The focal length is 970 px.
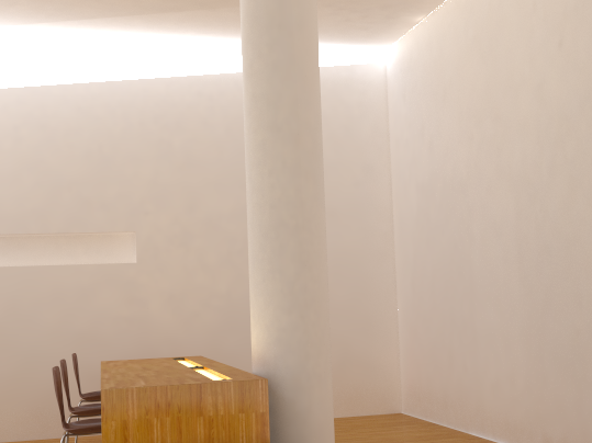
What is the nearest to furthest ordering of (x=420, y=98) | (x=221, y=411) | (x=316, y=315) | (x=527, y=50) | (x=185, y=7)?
(x=221, y=411), (x=316, y=315), (x=527, y=50), (x=185, y=7), (x=420, y=98)

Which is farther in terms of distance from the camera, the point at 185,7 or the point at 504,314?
the point at 185,7

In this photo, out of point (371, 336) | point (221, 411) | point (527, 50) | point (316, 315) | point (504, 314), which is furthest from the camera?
point (371, 336)

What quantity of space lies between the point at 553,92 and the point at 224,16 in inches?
118

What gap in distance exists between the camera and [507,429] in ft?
20.4

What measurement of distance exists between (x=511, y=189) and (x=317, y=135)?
1.50m

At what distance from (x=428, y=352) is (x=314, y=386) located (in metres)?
2.82

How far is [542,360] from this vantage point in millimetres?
5699

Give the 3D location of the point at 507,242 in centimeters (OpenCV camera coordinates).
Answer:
(136, 14, 616)

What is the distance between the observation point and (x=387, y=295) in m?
8.54

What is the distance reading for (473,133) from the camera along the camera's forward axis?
6695 mm

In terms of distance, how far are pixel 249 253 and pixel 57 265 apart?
3243mm

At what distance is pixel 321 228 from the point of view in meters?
5.24

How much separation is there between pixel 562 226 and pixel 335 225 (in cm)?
331

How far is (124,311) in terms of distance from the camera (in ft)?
26.6

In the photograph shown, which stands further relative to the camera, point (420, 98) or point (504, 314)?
point (420, 98)

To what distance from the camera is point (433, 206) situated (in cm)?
756

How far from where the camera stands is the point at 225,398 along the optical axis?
456cm

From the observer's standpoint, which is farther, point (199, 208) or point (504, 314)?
point (199, 208)

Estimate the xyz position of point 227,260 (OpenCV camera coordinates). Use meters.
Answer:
(-0.57, 0.33, 8.30)

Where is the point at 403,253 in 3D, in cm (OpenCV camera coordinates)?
(93, 28, 833)

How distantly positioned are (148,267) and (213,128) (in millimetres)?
1296

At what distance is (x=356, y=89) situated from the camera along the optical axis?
8669 millimetres
